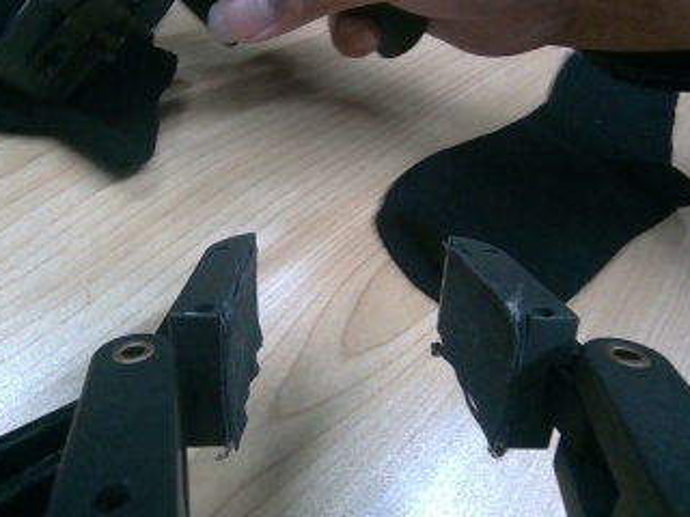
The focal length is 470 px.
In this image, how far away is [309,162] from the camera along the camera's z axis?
186 mm

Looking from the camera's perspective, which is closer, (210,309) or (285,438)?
(210,309)

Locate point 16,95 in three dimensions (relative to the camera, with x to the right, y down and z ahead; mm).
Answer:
(-106, -52, 140)

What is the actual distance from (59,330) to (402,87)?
0.192 metres

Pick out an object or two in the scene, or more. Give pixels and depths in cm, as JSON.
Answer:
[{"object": "black sock", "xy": [542, 203], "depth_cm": 21.4}]

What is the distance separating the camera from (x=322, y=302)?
15.0cm

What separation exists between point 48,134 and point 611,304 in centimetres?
21.9

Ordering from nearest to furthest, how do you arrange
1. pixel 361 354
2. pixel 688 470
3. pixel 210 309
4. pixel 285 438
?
pixel 688 470, pixel 210 309, pixel 285 438, pixel 361 354

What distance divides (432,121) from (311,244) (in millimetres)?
105

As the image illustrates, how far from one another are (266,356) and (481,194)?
0.121m

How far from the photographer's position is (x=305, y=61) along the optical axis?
227mm

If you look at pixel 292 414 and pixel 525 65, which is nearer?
pixel 292 414

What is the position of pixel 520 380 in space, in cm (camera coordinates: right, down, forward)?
(2.8, 2.0, 7.8)

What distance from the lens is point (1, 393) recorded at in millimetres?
106

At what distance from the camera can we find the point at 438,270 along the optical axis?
17.3 centimetres

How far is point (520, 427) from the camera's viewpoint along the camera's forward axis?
3.18 inches

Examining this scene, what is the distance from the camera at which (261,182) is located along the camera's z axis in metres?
0.172

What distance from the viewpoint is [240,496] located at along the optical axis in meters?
0.111
